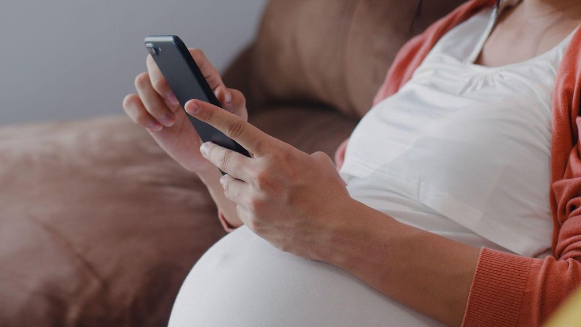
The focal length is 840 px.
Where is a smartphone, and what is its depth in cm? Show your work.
Pixel: (188, 84)
Edge pixels: (156, 36), (246, 155)
Apparent size = √((246 − 156)² + (155 − 36)²) = 149 px
Real size ≈ 14.5 cm
Depth = focal length × real size / apparent size = 840 × 14.5 / 149 = 81.7 cm
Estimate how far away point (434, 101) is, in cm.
89.7
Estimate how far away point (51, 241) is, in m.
1.055
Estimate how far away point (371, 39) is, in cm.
122.6
